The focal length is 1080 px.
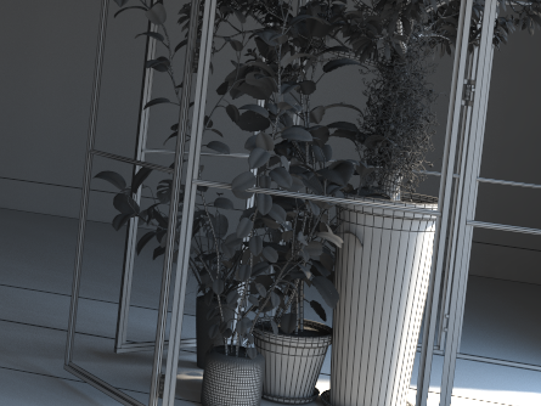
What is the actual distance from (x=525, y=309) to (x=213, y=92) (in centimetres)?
372

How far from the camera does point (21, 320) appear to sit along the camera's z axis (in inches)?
260

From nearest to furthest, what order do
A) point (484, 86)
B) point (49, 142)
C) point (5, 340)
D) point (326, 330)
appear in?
point (484, 86), point (326, 330), point (5, 340), point (49, 142)

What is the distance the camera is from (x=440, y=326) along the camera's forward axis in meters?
6.96

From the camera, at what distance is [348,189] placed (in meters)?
5.20

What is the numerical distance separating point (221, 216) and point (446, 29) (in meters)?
1.69

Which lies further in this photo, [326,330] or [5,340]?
[5,340]

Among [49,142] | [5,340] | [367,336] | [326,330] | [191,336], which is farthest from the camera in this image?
[49,142]

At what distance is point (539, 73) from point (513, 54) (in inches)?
11.6

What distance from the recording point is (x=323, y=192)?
5080 mm

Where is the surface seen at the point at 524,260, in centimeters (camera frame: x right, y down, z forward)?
(236, 53, 1018)

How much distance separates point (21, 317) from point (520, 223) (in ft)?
17.2

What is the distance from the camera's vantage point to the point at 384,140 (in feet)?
17.5

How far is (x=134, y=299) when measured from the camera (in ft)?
24.7

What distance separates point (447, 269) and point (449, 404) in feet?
7.99

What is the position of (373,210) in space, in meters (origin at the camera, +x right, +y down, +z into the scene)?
(0.50, 0.04, 5.22)

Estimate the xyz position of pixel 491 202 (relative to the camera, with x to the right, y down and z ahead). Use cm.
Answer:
(207, -1, 1019)

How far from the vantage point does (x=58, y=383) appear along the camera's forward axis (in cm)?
542

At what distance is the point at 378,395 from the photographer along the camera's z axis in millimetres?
5394

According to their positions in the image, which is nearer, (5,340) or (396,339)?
(396,339)

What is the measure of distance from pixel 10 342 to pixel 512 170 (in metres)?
5.60

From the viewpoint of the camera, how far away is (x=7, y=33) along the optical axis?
11.0 meters
